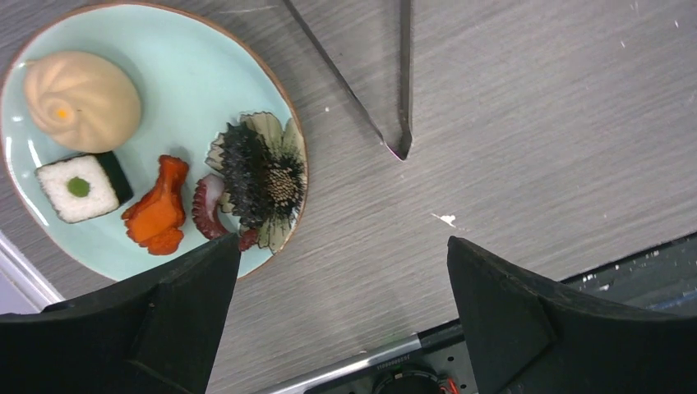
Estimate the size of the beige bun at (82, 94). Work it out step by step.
Actual size ≈ 5.7 cm
Edges: (82, 52), (82, 151)
Apparent size = 151 − 52 = 99 px
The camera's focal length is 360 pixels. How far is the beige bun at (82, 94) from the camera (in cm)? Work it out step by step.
Distance from the camera = focal length × actual size / apparent size = 360 × 5.7 / 99 = 20.7 cm
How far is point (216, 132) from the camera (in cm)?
24.2
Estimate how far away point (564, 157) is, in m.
0.267
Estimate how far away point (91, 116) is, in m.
0.201
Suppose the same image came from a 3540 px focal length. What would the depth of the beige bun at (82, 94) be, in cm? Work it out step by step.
Distance from the camera = focal length × actual size / apparent size = 3540 × 5.7 / 99 = 203.8 cm
